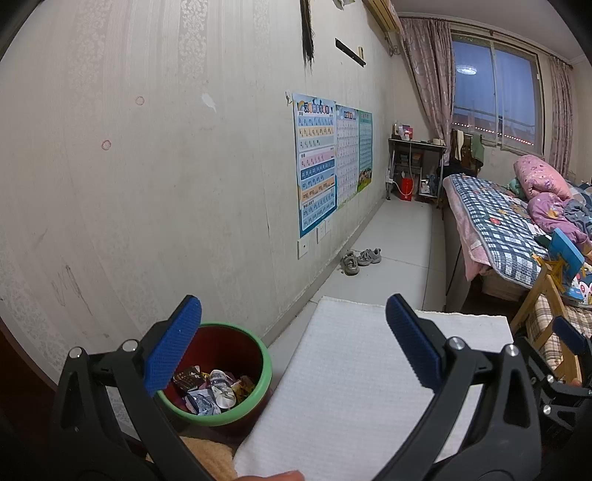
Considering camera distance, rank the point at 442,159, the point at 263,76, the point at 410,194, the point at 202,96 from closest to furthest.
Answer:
1. the point at 202,96
2. the point at 263,76
3. the point at 442,159
4. the point at 410,194

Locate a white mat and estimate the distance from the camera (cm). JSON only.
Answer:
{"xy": [355, 374], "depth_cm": 36.2}

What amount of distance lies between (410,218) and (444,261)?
792 millimetres

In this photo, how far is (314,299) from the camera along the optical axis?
1.185 metres

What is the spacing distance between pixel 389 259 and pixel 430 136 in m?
1.946

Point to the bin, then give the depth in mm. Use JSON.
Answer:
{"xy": [255, 348], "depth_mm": 422}

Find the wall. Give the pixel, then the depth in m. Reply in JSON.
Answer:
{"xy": [148, 185], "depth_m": 0.394}

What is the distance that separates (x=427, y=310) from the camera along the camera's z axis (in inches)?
40.04

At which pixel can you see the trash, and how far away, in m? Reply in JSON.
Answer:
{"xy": [215, 387], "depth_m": 0.385}

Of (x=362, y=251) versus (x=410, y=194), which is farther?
(x=410, y=194)

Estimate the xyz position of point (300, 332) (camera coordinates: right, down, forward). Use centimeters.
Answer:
(2.7, 46.0, 99.0)

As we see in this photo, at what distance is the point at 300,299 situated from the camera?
43.47 inches

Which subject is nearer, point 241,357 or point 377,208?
point 241,357

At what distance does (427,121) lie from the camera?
2.258m

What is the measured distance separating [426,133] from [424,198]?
0.847 m

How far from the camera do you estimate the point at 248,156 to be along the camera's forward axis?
62.4 cm

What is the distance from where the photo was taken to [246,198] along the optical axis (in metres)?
0.656

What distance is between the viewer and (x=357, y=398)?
314mm

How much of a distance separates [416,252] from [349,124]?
3.368 feet

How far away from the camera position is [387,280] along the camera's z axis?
1.280 metres

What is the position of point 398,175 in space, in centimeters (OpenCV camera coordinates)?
(127.9, -70.4, 254.1)
